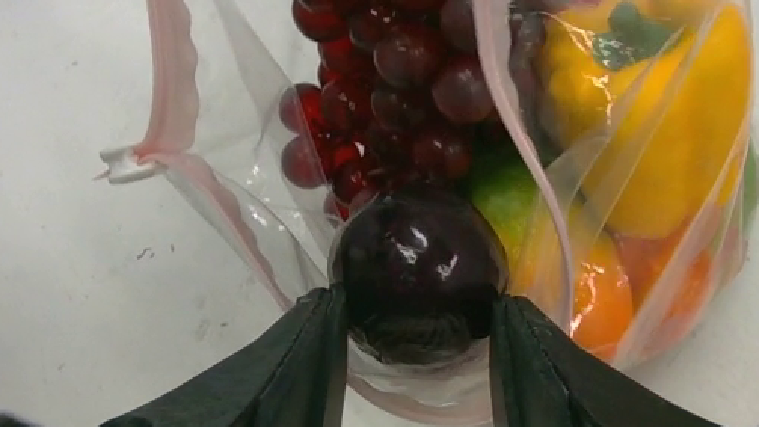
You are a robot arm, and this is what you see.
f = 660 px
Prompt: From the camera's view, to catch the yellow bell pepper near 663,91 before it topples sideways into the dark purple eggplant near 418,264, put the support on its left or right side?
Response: left

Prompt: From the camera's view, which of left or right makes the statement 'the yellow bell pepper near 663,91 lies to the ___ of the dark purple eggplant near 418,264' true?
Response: right

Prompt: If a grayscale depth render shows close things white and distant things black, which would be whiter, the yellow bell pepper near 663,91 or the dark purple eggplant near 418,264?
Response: the dark purple eggplant

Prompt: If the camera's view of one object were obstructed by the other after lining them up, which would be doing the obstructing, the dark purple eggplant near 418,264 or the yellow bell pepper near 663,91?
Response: the dark purple eggplant

